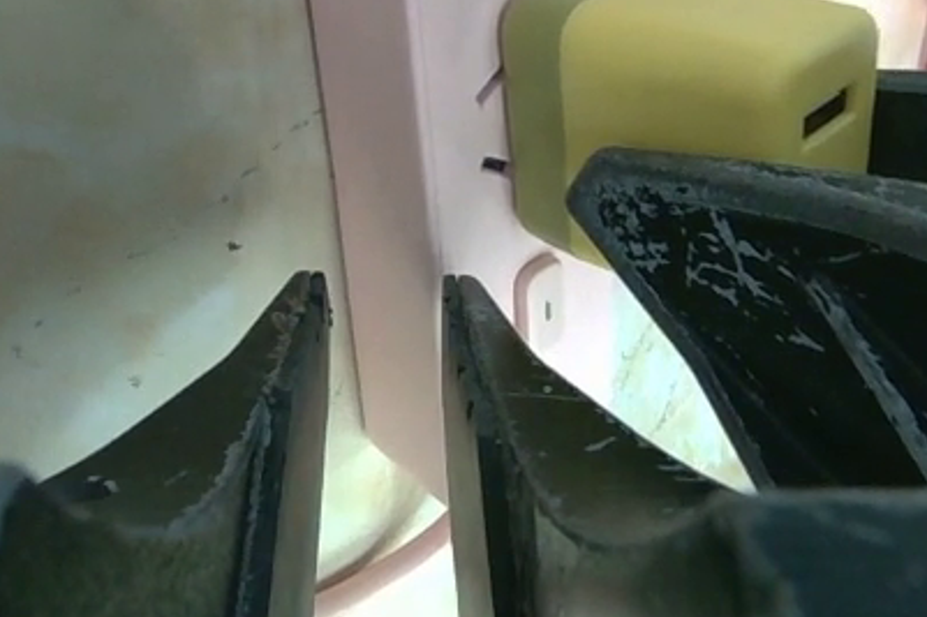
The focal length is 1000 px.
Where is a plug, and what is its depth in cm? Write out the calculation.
Position in the image: (683, 75)
Opposite edges: (504, 105), (871, 136)
Size in the image = √((871 − 504)² + (136 − 105)²) = 368 px
Physical size ≈ 4.9 cm
Depth = focal length × physical size ÷ size in the image = 1000 × 4.9 ÷ 368 = 13.3 cm
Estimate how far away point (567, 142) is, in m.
0.141
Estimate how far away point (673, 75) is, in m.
0.125
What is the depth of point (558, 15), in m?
0.137
